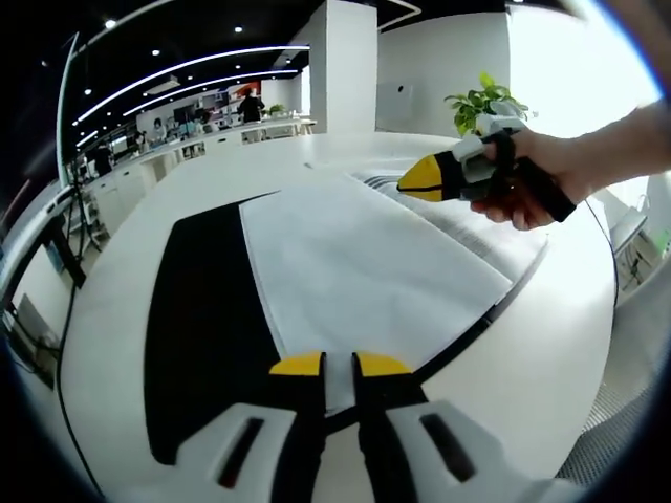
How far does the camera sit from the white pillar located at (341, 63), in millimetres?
2005 millimetres
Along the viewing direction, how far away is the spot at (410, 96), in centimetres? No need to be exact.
251 centimetres
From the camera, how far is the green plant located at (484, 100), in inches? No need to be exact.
22 inches
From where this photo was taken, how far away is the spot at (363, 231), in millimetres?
223 millimetres
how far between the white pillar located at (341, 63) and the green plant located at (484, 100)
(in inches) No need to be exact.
92 inches
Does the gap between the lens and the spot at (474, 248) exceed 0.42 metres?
no
